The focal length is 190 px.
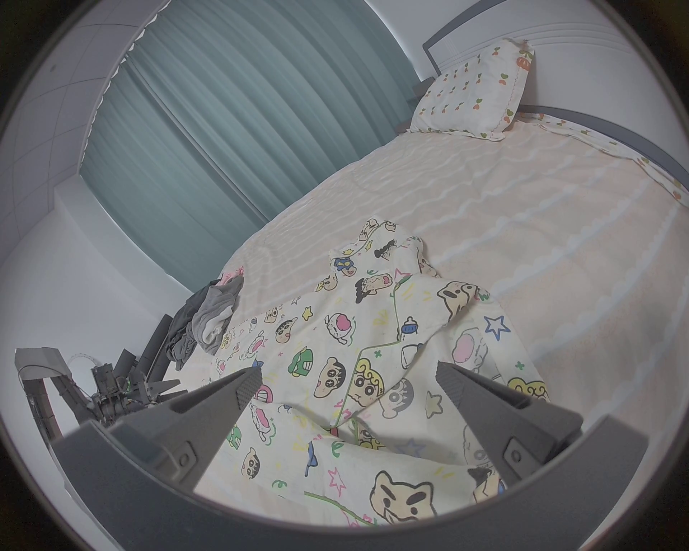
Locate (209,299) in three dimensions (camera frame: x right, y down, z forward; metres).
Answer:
(-0.477, 0.082, 0.567)

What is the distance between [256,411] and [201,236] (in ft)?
6.72

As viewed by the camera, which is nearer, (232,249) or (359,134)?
(359,134)

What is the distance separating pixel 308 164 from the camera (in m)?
1.33

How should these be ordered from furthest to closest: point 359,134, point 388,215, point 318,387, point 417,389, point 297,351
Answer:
1. point 359,134
2. point 388,215
3. point 297,351
4. point 318,387
5. point 417,389

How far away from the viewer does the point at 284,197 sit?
4.871 ft

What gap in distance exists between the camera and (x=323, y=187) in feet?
3.29

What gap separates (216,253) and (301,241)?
1717mm

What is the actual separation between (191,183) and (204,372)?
1694 millimetres

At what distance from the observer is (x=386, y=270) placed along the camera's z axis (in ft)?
0.88

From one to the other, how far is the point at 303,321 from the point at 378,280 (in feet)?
0.44

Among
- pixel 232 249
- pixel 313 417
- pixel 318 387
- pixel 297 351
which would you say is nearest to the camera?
pixel 313 417

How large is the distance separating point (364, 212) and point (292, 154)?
47.72 inches

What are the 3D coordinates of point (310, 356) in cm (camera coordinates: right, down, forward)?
(-4.8, 11.4, 24.9)

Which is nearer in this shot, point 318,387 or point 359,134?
point 318,387

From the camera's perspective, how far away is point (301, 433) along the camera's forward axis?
16.4 cm

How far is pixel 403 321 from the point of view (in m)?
0.18

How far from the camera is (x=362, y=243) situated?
0.35 meters

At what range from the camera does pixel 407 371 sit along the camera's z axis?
0.17m

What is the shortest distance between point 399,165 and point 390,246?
440 mm

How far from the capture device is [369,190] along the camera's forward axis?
1.814 ft

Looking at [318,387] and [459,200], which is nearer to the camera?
[318,387]

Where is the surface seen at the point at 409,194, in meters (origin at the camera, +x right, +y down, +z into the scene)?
(0.150, -0.186, 0.391)
